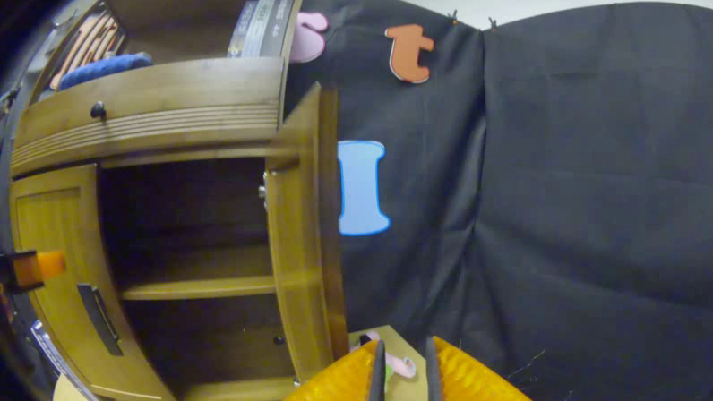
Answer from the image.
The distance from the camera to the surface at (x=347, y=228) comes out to 31.5 inches.
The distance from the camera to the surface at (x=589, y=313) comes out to 20.6 inches.
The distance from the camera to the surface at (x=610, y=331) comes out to 17.8 inches.
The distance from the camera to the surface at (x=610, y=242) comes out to 20.0 inches.
